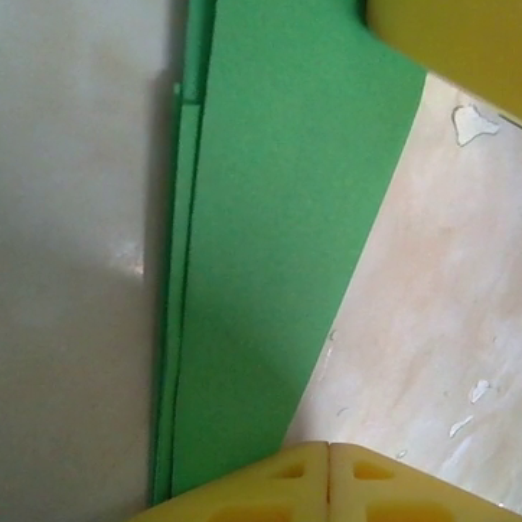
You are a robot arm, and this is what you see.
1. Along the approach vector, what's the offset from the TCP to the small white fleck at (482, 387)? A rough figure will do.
Roughly 2 inches.
